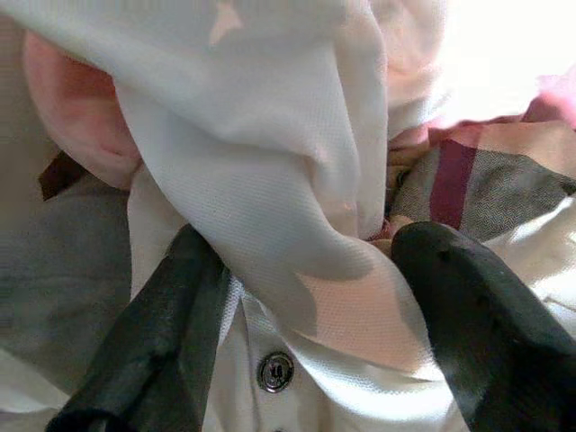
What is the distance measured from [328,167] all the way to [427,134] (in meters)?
0.088

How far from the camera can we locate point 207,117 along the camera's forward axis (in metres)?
0.067

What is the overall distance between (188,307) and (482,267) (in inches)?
2.25

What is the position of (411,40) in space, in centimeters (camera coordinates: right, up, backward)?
(4.0, 5.4, -11.5)

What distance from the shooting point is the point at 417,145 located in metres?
0.147

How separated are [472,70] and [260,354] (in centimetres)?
12.4

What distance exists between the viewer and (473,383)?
2.74 inches

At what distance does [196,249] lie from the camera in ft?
0.244

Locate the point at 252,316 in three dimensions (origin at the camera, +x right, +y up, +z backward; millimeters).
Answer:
(-8, -27, -94)

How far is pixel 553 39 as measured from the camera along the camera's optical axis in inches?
5.25

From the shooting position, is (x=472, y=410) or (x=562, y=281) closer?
(x=472, y=410)

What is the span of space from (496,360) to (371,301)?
0.087ft

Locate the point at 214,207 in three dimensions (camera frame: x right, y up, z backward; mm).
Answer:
(-14, 1, -72)

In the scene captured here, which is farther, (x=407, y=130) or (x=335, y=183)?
(x=407, y=130)

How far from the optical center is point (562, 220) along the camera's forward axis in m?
0.118

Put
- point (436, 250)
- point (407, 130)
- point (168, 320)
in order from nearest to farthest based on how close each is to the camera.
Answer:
point (168, 320) → point (436, 250) → point (407, 130)

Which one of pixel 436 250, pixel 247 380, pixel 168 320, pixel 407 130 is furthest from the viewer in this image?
pixel 407 130

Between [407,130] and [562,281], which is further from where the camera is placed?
[407,130]

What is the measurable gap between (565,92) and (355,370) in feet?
0.495

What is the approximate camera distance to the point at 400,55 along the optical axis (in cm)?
11.8

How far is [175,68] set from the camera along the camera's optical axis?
6.5 centimetres

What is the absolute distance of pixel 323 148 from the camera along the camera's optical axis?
74 mm
